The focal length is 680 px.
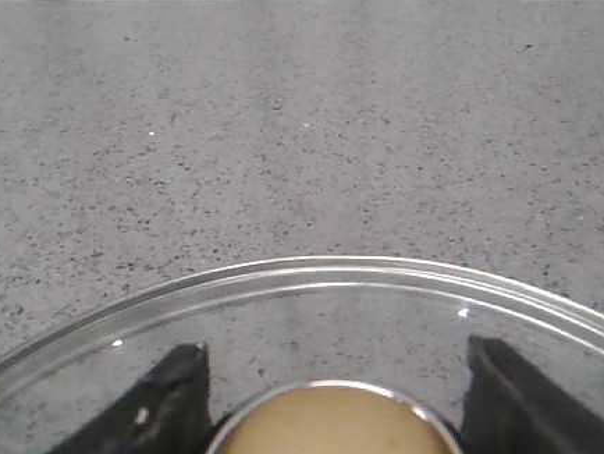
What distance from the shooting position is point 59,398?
0.199 meters

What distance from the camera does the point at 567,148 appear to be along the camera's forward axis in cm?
31.5

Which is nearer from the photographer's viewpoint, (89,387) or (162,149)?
(89,387)

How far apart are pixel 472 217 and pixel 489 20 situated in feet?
0.820

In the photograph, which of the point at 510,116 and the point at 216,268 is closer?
the point at 216,268

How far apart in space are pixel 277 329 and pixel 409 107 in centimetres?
17.8

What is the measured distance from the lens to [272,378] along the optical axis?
0.202 meters

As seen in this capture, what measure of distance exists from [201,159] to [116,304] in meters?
0.103

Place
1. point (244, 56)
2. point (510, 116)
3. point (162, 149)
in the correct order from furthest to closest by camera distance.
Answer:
point (244, 56), point (510, 116), point (162, 149)

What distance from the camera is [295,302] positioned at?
0.753 ft

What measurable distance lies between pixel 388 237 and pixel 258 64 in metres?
0.188

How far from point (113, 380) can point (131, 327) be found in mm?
22

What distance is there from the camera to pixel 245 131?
33.7 centimetres

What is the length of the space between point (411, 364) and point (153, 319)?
0.276 feet

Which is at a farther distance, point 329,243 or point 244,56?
point 244,56

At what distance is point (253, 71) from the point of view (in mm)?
400

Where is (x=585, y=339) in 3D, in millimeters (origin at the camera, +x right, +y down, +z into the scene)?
(89, 35, 211)

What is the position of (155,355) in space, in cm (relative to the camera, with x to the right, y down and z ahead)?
(-4.4, 3.9, 21.2)

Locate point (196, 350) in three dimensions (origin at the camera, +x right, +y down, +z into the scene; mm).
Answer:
(-16, 19, 108)

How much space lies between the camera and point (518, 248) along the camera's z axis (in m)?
0.251

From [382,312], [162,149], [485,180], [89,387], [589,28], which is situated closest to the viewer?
[89,387]

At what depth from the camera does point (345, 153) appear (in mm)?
316

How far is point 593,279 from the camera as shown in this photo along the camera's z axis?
0.773ft
